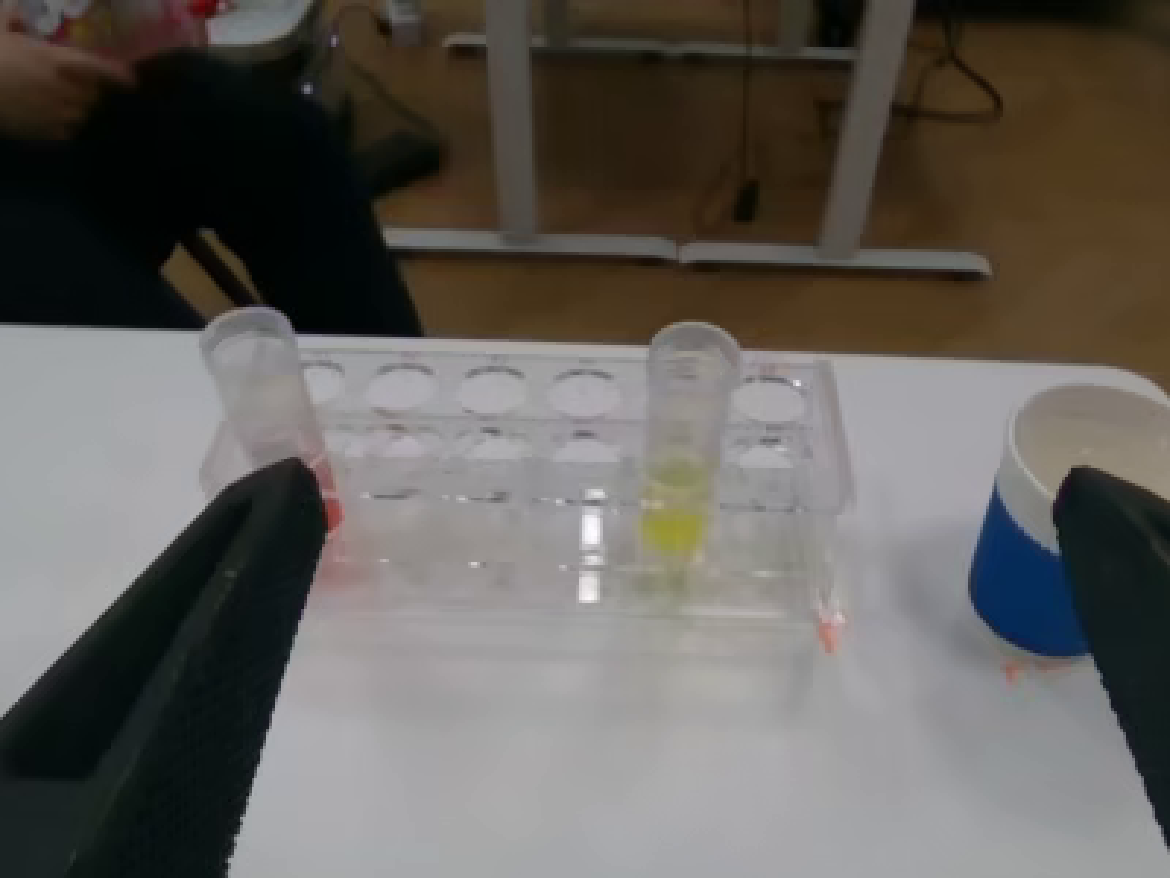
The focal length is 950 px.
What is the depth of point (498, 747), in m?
0.352
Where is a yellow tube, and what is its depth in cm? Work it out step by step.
Pixel: (685, 452)
Opposite edges: (648, 447), (721, 452)
Apparent span = sqrt((721 - 648)^2 + (452 - 447)^2) = 73 px
True span: about 2.6 cm
Distance from the camera = focal length * true span / apparent span = 950 * 2.6 / 73 = 33.8 cm
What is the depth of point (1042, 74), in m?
2.388
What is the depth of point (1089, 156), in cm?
210.9
